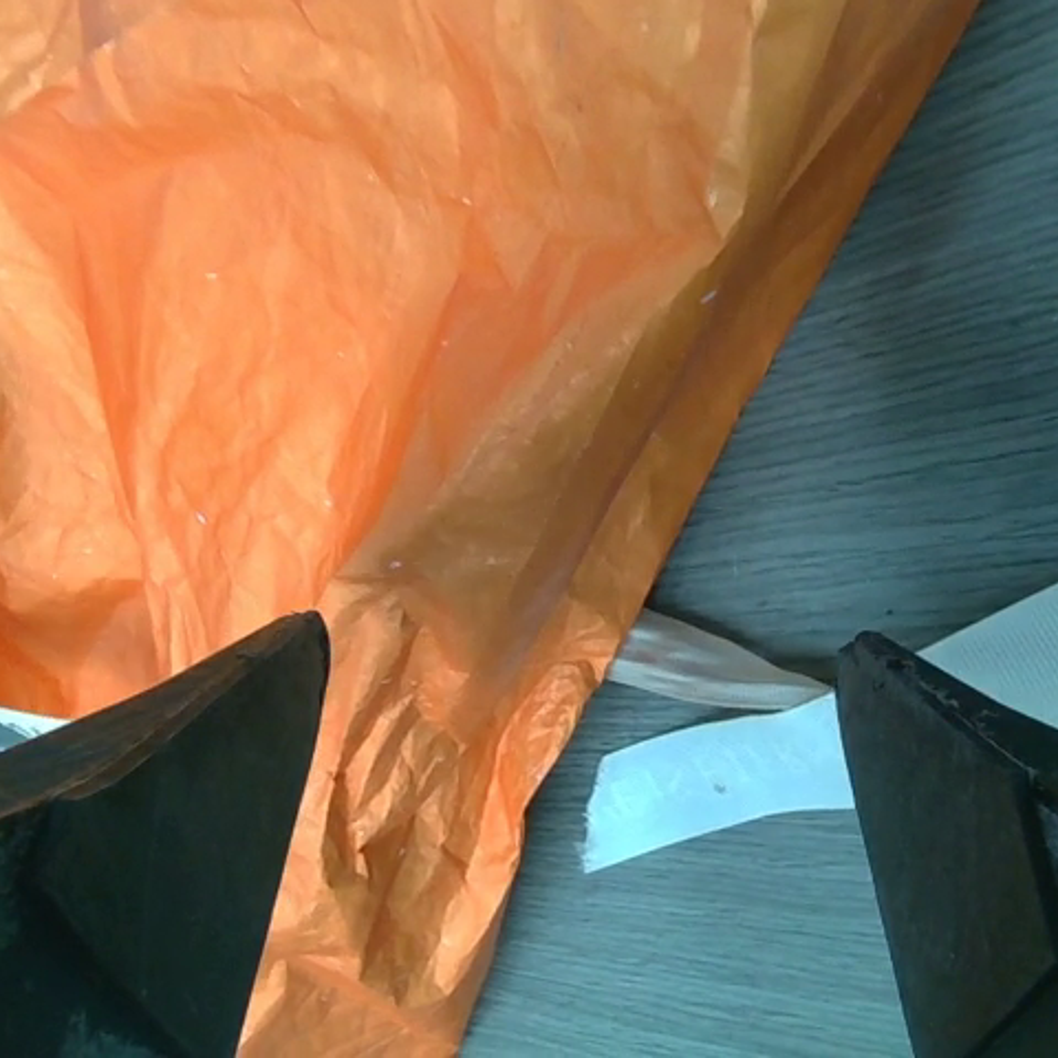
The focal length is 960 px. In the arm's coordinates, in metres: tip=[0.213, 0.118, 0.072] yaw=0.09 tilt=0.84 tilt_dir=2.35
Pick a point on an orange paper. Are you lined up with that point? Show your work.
Orange paper: pixel (296, 336)
Where the gripper would land if lowered straight down: (753, 551)
Error right in the image ≈ -0.068 m
Error up in the image ≈ 0.044 m
Image right, in the arm's axes = (cos(yaw), sin(yaw)) = (cos(0.09), sin(0.09)) = (0.996, 0.090)
Image up, in the arm's axes = (-sin(yaw), cos(yaw)) = (-0.090, 0.996)
Move = error right × image right + error up × image up = -0.068 × (0.996, 0.090) + 0.044 × (-0.090, 0.996) = (-0.072, 0.038) m
Goal = tip + move = (0.213, 0.118) + (-0.072, 0.038) = (0.141, 0.156) m
Length of the move = √((-0.072)² + 0.038²) = 0.081 m
Lined up (within 0.02 m)? 0.081 ≥ 0.02, so no
